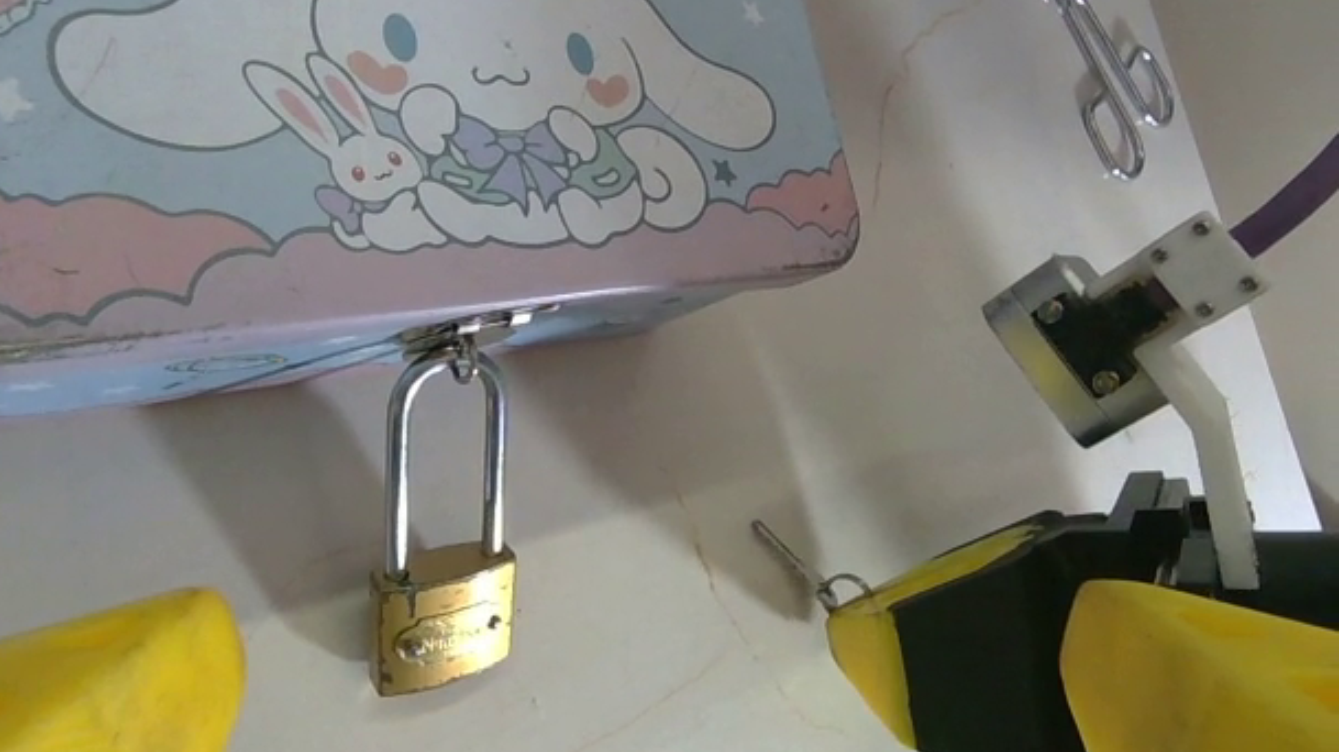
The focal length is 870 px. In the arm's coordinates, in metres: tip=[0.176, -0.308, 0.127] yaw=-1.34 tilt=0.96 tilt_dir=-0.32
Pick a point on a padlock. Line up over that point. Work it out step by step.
Padlock: pixel (443, 601)
Spot straight below the gripper: (327, 618)
Error right in the picture ≈ 0.017 m
Error up in the picture ≈ 0.003 m
Picture right, in the arm's axes = (cos(yaw), sin(yaw)) = (cos(-1.34), sin(-1.34)) = (0.229, -0.973)
Picture up, in the arm's axes = (-sin(yaw), cos(yaw)) = (0.973, 0.229)
Move = error right × picture right + error up × picture up = 0.017 × (0.229, -0.973) + 0.003 × (0.973, 0.229) = (0.007, -0.016) m
Goal = tip + move = (0.176, -0.308) + (0.007, -0.016) = (0.183, -0.324) m
Distance to move = √(0.007² + (-0.016)²) = 0.017 m
Lined up to begin with (within 0.02 m)? 0.017 < 0.02, so yes
